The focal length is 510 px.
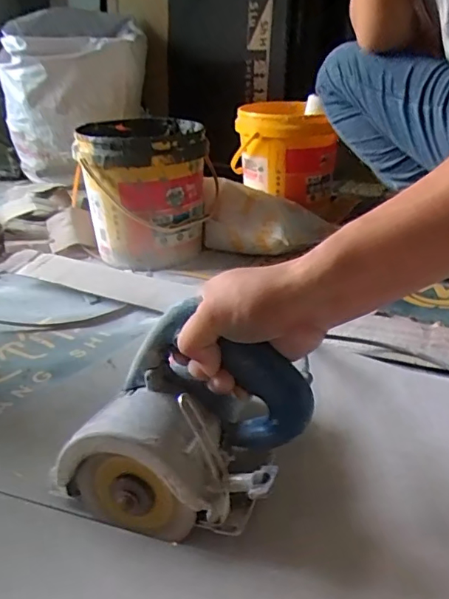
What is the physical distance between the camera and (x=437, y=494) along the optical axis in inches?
16.36

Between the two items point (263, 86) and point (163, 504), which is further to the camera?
point (263, 86)

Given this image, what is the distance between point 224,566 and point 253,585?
2.6cm

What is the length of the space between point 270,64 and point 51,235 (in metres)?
0.83

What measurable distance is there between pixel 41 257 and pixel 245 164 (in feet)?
1.65

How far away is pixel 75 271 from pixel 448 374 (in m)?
0.62

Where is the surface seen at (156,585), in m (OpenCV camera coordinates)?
(-0.048, 0.202, 0.359)

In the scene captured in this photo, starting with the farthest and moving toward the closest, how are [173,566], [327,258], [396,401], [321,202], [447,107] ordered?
[321,202]
[447,107]
[396,401]
[173,566]
[327,258]

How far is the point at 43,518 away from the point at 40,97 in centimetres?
110.3

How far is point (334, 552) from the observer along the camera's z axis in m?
0.38

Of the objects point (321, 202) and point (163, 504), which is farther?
point (321, 202)

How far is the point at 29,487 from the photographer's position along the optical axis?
439mm

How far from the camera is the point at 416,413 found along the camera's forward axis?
20.37 inches

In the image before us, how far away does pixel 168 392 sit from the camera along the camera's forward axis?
40.2cm

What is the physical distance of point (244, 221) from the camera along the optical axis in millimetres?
976

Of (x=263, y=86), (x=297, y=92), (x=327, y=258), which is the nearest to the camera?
(x=327, y=258)

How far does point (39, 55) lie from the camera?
117.6cm

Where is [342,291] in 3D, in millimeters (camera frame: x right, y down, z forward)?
(77, -5, 330)

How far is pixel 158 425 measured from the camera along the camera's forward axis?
367 millimetres

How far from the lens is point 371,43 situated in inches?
32.93

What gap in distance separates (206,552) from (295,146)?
0.91 metres

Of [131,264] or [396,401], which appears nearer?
[396,401]

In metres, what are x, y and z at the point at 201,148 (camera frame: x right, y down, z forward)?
(-0.040, -0.269, 0.912)
